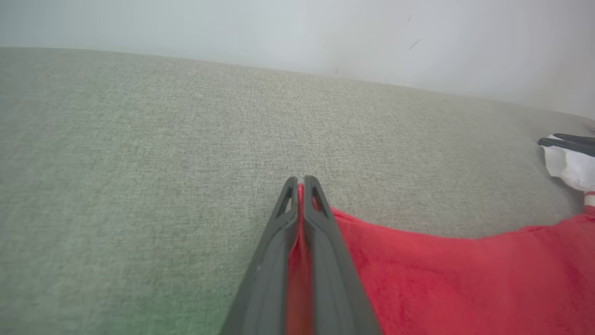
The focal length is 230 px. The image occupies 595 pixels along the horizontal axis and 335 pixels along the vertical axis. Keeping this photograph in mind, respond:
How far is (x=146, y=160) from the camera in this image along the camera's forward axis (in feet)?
0.417

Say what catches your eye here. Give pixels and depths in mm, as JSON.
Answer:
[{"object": "pale wall", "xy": [325, 32], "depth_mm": 352}]

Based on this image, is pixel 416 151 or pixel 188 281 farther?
pixel 416 151

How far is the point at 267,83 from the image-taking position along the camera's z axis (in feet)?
0.696

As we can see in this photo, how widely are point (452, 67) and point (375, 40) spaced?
0.183 m

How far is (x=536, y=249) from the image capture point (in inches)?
5.65

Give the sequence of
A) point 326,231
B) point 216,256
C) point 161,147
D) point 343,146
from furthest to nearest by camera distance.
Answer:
1. point 343,146
2. point 161,147
3. point 216,256
4. point 326,231

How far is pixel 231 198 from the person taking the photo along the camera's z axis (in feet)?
0.407

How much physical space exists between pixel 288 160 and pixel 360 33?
0.322 m

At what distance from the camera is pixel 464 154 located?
0.210 m

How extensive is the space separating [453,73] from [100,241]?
57.6 cm

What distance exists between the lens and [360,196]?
146 millimetres

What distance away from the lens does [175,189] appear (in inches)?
4.73

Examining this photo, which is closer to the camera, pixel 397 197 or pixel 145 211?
pixel 145 211

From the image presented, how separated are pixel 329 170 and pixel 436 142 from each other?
127 millimetres

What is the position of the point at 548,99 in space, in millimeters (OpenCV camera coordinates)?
(620, -196, 521)

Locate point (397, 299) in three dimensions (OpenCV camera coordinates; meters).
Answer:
(0.047, 0.058, 0.106)

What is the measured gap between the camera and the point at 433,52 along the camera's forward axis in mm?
399
